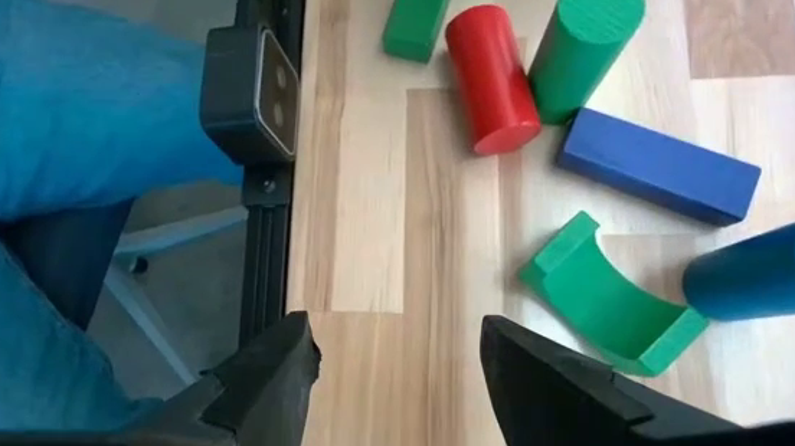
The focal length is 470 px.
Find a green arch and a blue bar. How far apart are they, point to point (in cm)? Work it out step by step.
Green arch: at (607, 292), depth ≈ 19.0 cm
Blue bar: at (660, 163), depth ≈ 19.3 cm
Difference in the image plane ≈ 5.9 cm
Depth difference = 19.3 − 19.0 = 0.3 cm
Distance = √(difference in the image plane² + depth difference²) = √(5.9² + 0.3²) = 5.9 cm
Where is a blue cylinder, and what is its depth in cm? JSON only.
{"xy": [751, 272], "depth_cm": 15.9}
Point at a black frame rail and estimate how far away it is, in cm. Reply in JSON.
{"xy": [264, 207], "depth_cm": 22.8}
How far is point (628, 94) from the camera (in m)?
0.22
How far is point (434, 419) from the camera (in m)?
0.20
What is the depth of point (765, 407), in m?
0.18
